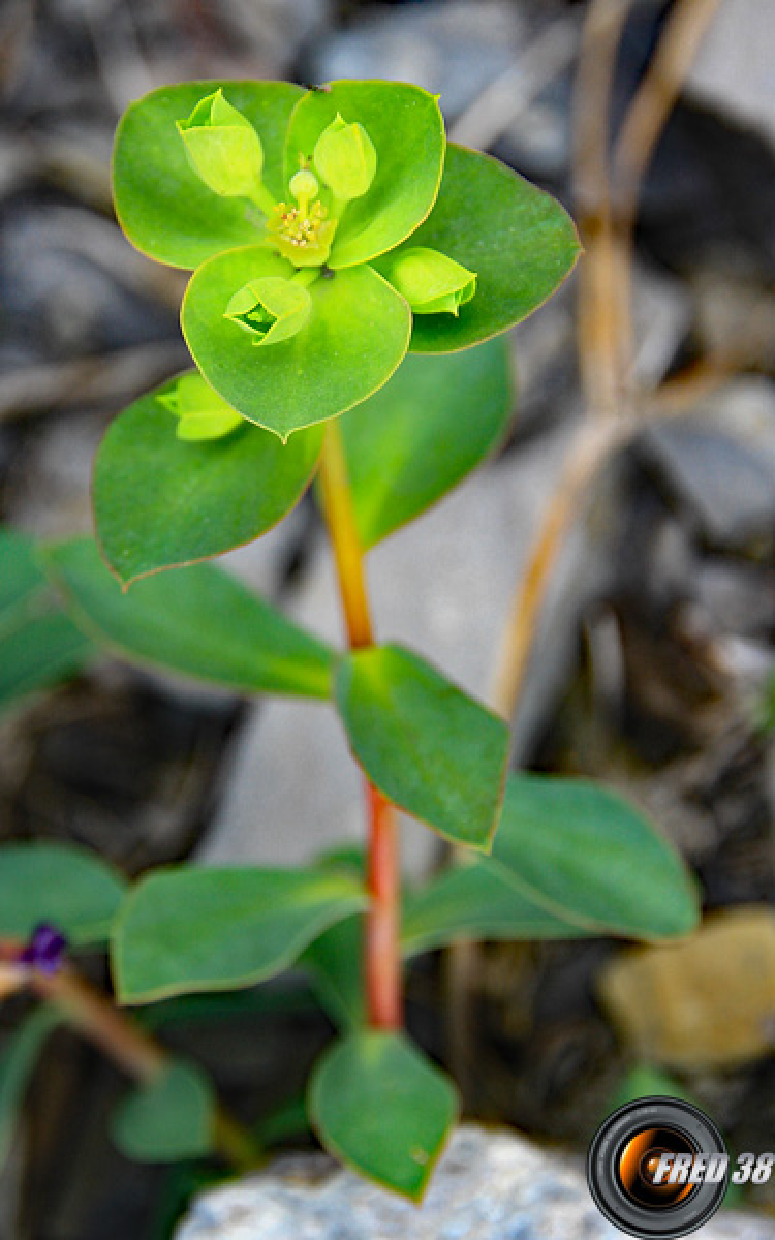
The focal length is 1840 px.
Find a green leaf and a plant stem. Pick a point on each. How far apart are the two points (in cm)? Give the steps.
Green leaf: at (193, 625), depth ≈ 15.4 cm
Plant stem: at (379, 807), depth ≈ 14.5 cm
Offset across the image ≈ 2.1 cm
Depth offset = 15.4 - 14.5 = 0.9 cm
Total distance = √(offset across the image² + depth offset²) = √(2.1² + 0.9²) = 2.3 cm
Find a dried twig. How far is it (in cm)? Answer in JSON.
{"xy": [517, 87], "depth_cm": 21.0}
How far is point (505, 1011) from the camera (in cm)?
18.6
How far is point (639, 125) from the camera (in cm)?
20.8
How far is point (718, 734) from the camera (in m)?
0.19
